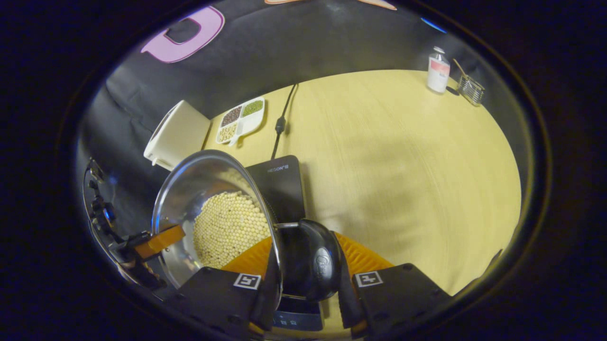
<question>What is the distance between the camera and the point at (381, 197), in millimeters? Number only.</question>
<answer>215</answer>
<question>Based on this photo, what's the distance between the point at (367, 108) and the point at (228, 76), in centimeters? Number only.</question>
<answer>40.4</answer>
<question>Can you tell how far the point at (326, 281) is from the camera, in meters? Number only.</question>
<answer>0.075</answer>
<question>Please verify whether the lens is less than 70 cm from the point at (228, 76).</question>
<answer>Yep.</answer>
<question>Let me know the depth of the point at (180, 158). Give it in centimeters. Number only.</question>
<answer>30.8</answer>
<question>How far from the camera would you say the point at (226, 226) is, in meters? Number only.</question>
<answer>0.193</answer>
